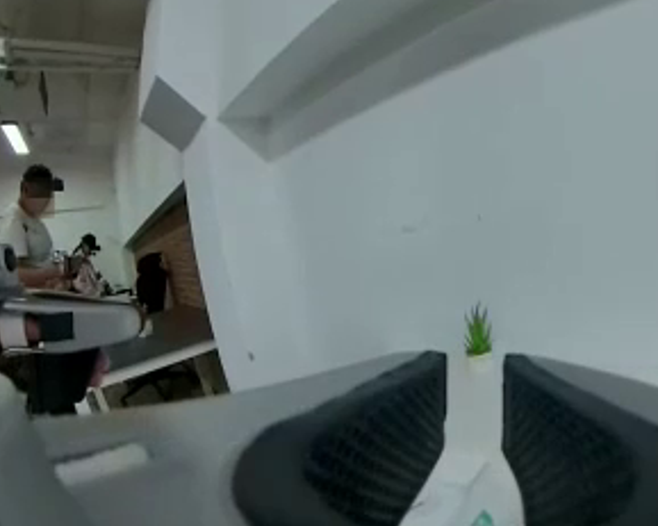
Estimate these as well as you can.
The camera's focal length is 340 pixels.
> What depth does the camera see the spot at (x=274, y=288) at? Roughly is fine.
The spot at (x=274, y=288) sits about 119 cm away.
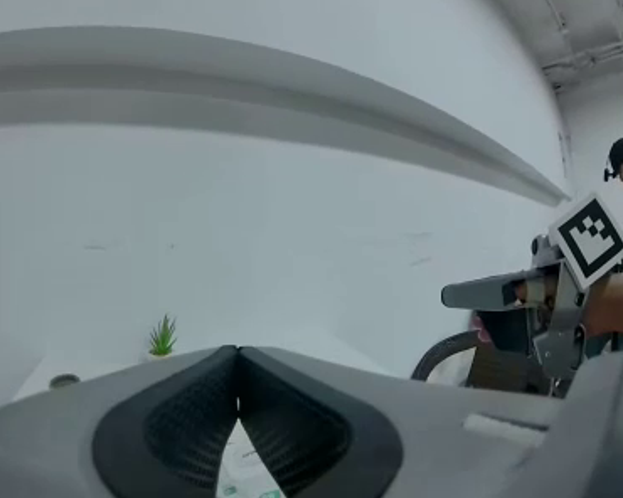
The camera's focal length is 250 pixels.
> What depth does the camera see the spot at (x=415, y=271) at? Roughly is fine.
The spot at (x=415, y=271) sits about 102 cm away.
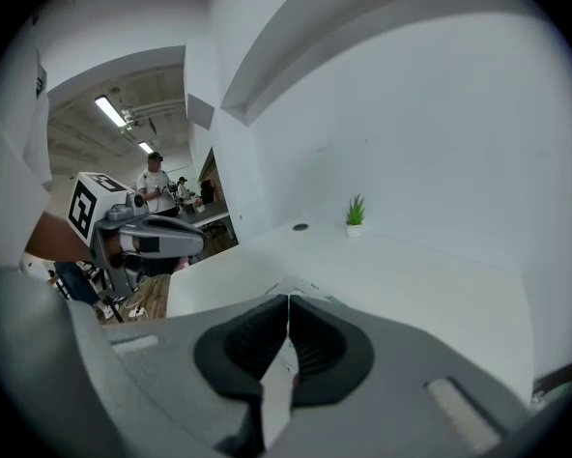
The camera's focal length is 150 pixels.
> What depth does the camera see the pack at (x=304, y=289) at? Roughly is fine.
The pack at (x=304, y=289) sits about 25 cm away.
